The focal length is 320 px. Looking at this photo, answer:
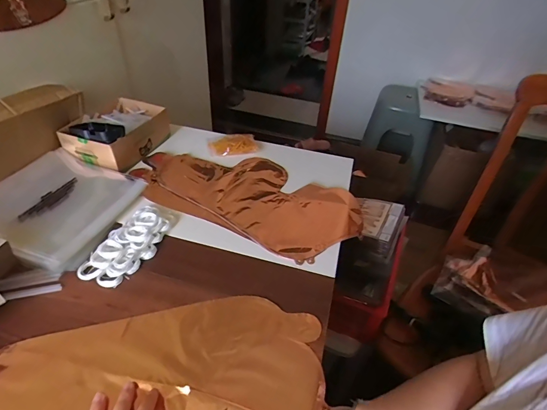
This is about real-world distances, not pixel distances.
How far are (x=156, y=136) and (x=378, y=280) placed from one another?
66.1cm

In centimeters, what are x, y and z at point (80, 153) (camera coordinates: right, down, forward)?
(-37.0, -10.0, 62.0)

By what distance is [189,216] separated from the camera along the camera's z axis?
22.15 inches

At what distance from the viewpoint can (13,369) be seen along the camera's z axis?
359mm

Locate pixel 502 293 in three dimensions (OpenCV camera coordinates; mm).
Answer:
(574, 220, 813)

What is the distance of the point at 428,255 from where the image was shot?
1.430m

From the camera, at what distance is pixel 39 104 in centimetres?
55.7

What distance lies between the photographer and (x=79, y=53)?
0.743 meters

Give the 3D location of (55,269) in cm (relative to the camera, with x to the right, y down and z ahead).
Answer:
(-30.7, 9.1, 45.5)

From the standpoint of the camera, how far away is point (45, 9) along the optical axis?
1.925ft

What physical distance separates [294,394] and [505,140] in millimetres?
840

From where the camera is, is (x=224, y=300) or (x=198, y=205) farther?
(x=198, y=205)

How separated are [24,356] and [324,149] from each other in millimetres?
2078

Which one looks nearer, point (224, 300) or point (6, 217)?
point (224, 300)

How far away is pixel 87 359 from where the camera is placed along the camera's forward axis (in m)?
0.370

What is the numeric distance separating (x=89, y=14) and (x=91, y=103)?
19.9 centimetres

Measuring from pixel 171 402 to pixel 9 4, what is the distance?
654 millimetres

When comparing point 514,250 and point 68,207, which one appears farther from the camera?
point 514,250

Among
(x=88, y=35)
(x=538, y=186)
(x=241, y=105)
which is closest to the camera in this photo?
(x=88, y=35)

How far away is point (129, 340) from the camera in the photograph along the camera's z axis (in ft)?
1.281

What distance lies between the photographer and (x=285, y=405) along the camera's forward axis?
0.354 meters

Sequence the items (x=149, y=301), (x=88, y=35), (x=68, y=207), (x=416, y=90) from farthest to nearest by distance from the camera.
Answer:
(x=416, y=90) > (x=88, y=35) > (x=68, y=207) > (x=149, y=301)

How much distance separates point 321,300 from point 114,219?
0.364 metres
